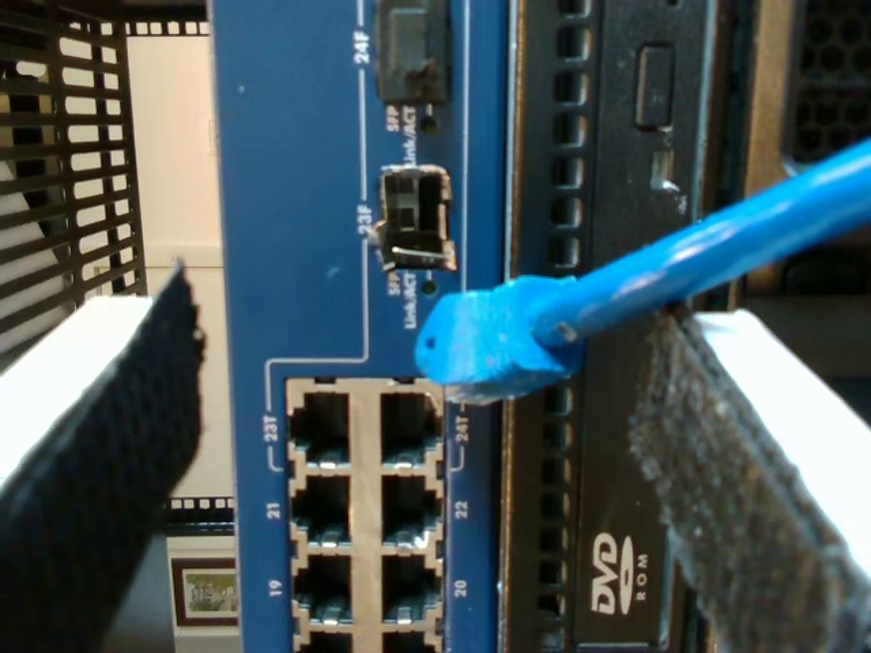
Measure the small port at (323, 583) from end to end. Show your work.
Real span ≈ 1.1 cm
Edges: (323, 557), (323, 625)
Span in the image = 625 - 557 = 68 px
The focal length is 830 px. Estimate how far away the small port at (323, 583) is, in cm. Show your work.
Distance = focal length * real span / span in the image = 830 * 1.1 / 68 = 13.4 cm
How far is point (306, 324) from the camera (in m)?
0.132
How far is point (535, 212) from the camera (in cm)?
12.0
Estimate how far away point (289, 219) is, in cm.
12.9
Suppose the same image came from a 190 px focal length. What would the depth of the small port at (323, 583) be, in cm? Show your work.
Distance = focal length * real span / span in the image = 190 * 1.1 / 68 = 3.1 cm
